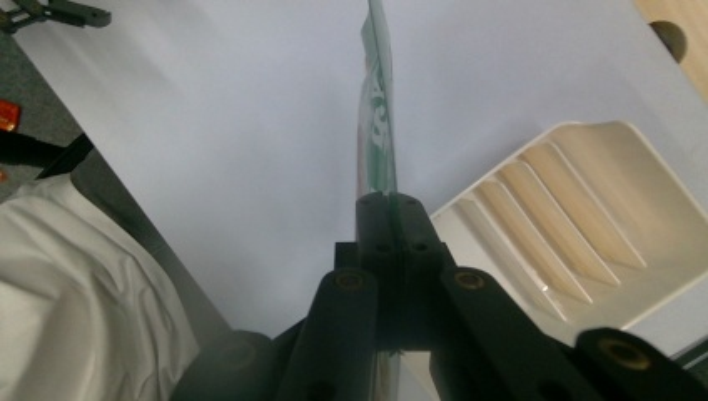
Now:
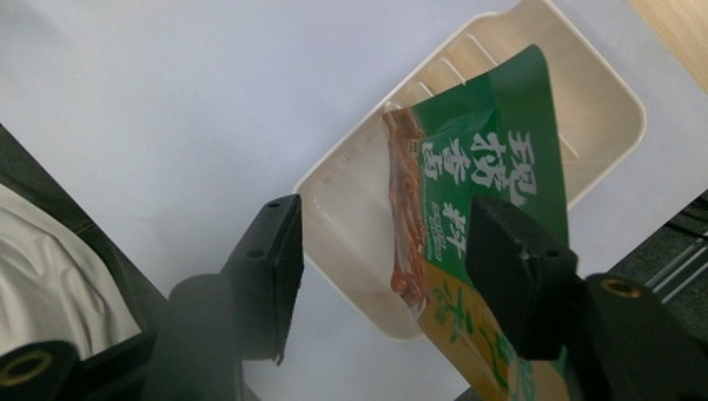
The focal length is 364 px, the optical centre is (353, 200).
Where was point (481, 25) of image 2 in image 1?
[565, 134]
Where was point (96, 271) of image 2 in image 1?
[166, 292]
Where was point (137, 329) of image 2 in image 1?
[197, 348]
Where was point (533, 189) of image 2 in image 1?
moved
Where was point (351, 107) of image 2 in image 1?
[426, 184]
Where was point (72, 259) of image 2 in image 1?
[148, 280]
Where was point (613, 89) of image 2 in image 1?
[691, 214]
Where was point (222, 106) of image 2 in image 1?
[307, 170]
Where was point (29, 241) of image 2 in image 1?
[113, 260]
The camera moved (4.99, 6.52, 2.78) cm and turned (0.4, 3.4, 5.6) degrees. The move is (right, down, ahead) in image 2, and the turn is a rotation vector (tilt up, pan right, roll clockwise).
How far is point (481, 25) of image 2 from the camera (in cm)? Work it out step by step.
In image 1: (565, 134)
Lens distortion: small
Without the rotation = (565, 134) rotated by (-0.4, -3.4, -5.6) degrees = (530, 120)
Shift in y = 120 − 25 = 95 px
Pixels from centre = 120 − 200 = -80 px
Depth = (focal length × move down − pixels from centre × move ahead) ÷ shift = (364 × 6.52 − (-80) × 2.78) ÷ 95 = (2373.28 − (-222.4)) ÷ 95 = 2595.68 ÷ 95 = 27.3 cm
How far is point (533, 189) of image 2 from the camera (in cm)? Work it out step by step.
In image 1: it moved, so can't triangulate
Depth ≈ 11.6 cm
